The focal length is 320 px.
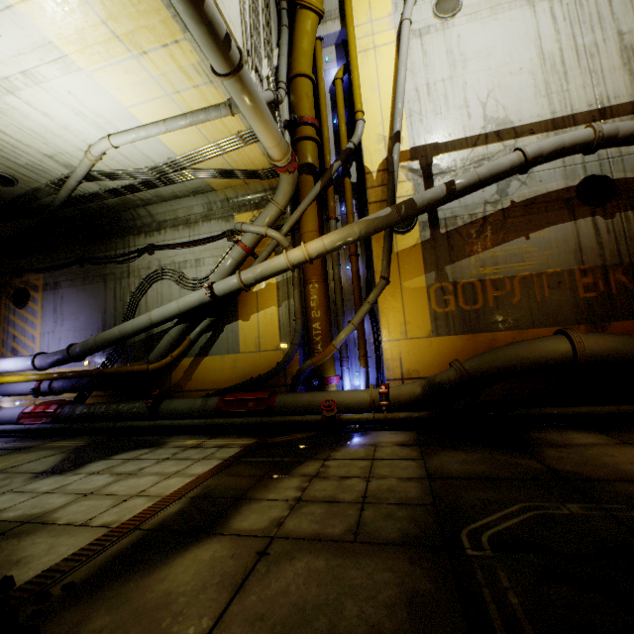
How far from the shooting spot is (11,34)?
5133mm

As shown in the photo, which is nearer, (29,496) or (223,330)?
(29,496)

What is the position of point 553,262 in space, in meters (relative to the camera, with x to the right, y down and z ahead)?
(5.93, -1.38, 7.95)

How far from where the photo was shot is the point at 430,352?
8.41m

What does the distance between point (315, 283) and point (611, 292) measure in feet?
23.8

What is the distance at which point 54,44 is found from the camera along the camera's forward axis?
210 inches

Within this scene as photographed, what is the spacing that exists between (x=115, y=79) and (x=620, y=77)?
1184cm

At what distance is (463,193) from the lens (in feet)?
25.0

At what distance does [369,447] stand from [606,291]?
698 cm

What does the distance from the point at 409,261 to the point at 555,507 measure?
6.68m

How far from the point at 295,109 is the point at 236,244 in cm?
475

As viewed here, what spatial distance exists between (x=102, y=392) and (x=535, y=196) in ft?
47.2

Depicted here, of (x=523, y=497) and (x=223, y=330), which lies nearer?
(x=523, y=497)

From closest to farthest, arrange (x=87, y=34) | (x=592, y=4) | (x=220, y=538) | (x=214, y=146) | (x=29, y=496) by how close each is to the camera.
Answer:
(x=220, y=538)
(x=29, y=496)
(x=87, y=34)
(x=214, y=146)
(x=592, y=4)

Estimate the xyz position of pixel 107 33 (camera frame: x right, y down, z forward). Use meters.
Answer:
(-3.45, -4.68, 5.23)

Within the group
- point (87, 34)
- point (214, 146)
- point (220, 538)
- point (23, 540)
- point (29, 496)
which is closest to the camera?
point (220, 538)

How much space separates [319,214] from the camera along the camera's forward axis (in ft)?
31.2

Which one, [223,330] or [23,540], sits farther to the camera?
[223,330]

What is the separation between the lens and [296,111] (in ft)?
32.6

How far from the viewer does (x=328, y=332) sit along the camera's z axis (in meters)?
9.03

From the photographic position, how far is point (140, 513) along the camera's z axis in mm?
3574

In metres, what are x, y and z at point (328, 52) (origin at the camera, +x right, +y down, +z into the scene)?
(0.38, -8.93, 10.69)

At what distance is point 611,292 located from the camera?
7582 mm
